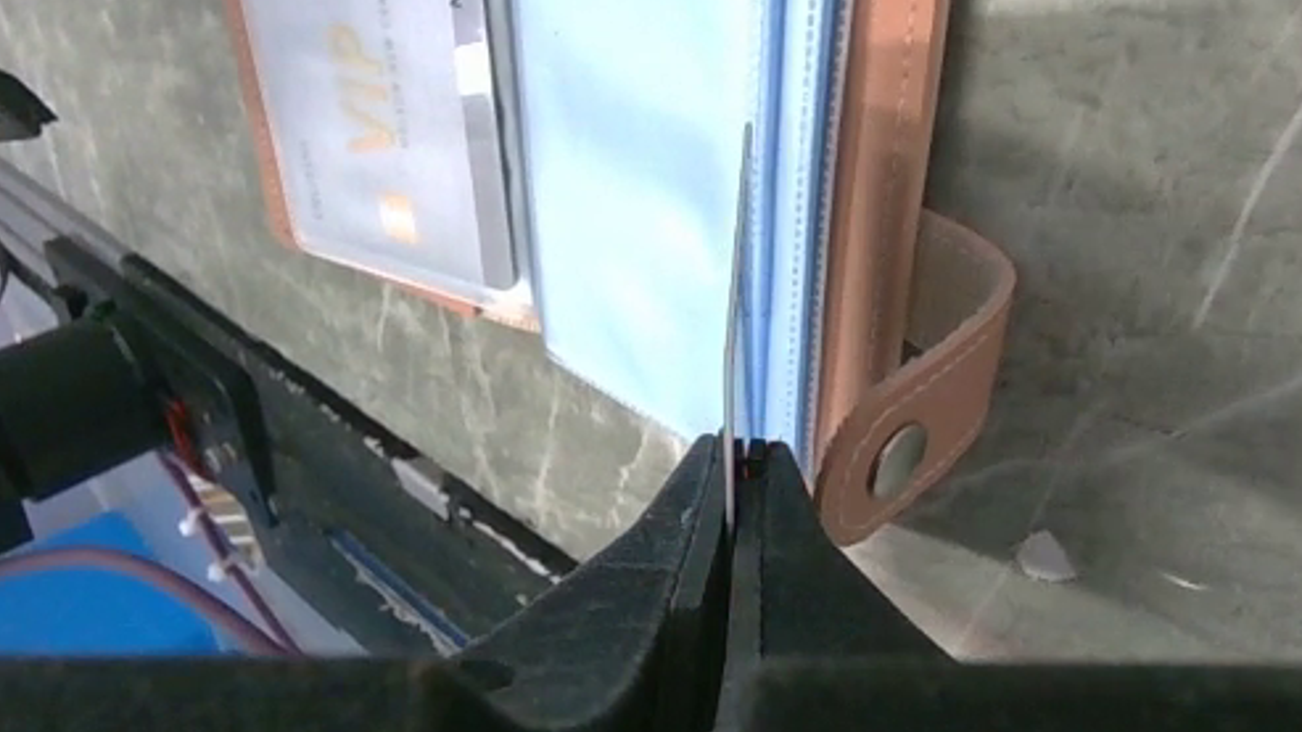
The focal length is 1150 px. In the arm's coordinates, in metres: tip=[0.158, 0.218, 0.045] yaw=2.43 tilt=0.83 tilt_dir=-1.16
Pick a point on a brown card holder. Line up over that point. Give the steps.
Brown card holder: at (917, 289)
Spot straight below the gripper: (886, 367)
Offset right in the image ≈ 0.001 m
Offset up in the image ≈ 0.011 m
Image right, in the arm's axes = (cos(yaw), sin(yaw)) = (cos(2.43), sin(2.43)) = (-0.757, 0.653)
Image up, in the arm's axes = (-sin(yaw), cos(yaw)) = (-0.653, -0.757)
Move = offset right · image right + offset up · image up = 0.001 · (-0.757, 0.653) + 0.011 · (-0.653, -0.757) = (-0.008, -0.008) m
New position = tip + move = (0.158, 0.218) + (-0.008, -0.008) = (0.150, 0.210) m
Distance to move = √((-0.008)² + (-0.008)²) = 0.011 m
Lined up before moving (within 0.02 m)? 0.011 < 0.02, so yes
